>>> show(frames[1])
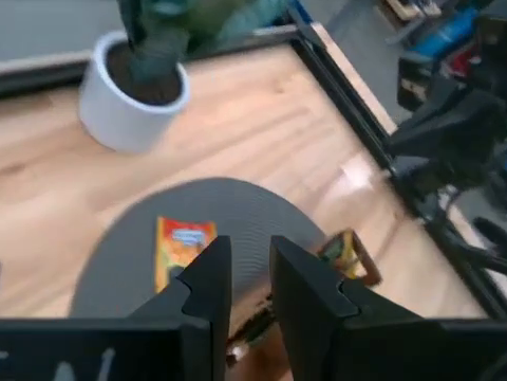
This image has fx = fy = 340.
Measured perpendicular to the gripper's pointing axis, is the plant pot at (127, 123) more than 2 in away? yep
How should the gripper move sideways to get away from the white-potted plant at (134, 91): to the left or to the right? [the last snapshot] right
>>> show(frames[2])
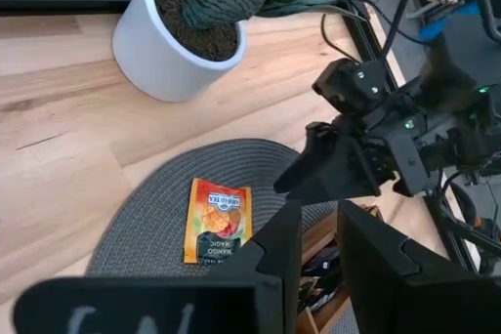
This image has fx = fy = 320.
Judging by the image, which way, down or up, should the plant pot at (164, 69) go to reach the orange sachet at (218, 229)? down
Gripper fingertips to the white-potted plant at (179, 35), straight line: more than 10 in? nope
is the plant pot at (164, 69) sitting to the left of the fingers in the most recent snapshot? yep
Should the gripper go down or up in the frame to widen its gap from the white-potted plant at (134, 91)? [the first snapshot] down
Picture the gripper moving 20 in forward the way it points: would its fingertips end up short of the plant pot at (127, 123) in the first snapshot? nope
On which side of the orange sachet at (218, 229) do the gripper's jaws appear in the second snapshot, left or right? right
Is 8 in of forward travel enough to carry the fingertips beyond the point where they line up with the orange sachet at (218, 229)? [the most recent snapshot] yep
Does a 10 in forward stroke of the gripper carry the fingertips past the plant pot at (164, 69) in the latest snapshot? yep
